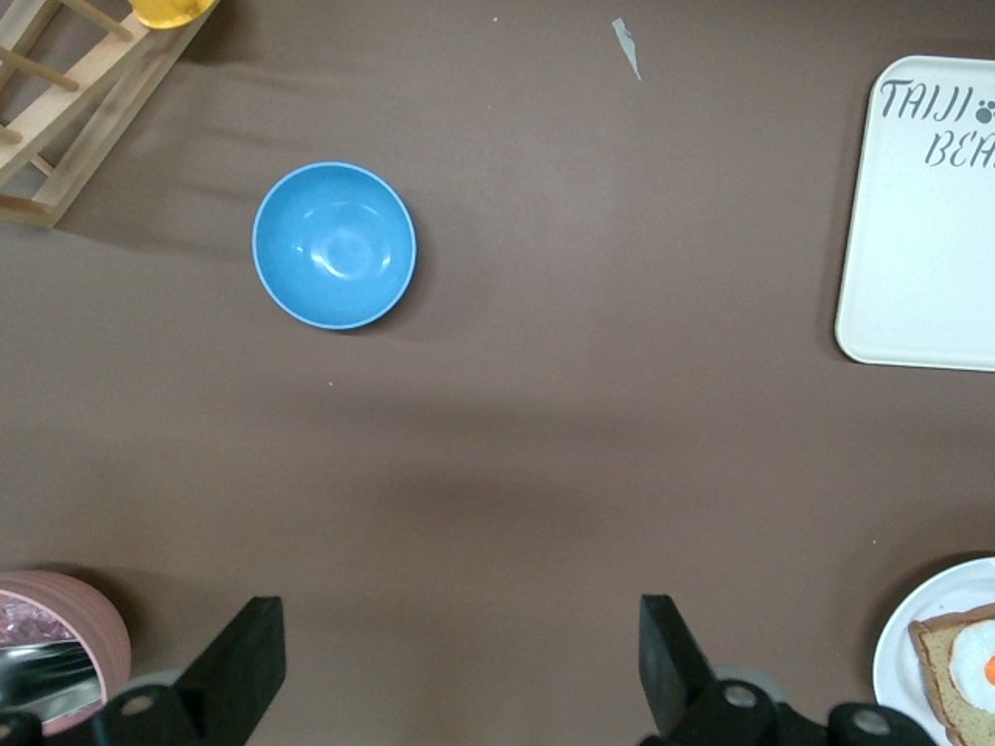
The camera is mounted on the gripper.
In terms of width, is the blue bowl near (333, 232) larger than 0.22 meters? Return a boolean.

False

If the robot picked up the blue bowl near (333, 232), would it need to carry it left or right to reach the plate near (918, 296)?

right

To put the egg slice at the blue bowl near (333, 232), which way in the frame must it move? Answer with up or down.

up

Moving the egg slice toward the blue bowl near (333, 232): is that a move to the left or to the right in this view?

left

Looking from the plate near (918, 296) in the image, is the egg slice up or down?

down

